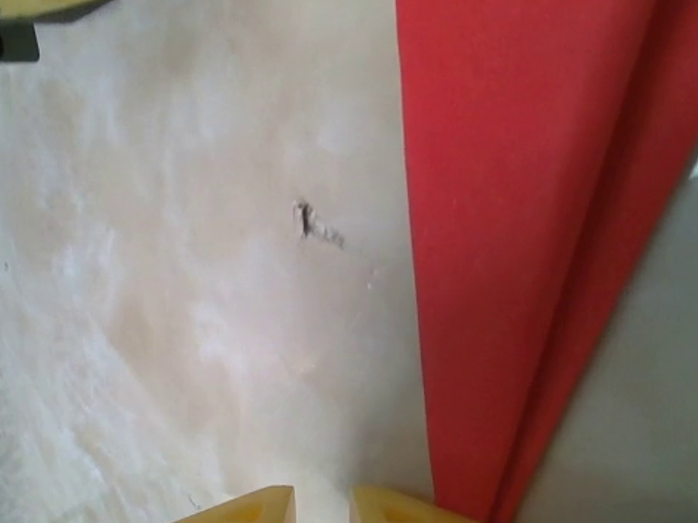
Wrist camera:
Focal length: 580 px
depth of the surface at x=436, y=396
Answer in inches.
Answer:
approximately 3.1 inches
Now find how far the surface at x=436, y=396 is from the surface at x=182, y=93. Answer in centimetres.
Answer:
approximately 7.6 centimetres
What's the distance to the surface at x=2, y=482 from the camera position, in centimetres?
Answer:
approximately 28.3 centimetres
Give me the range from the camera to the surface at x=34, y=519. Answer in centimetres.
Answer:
approximately 24.8 centimetres
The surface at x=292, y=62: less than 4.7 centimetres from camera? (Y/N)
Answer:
N
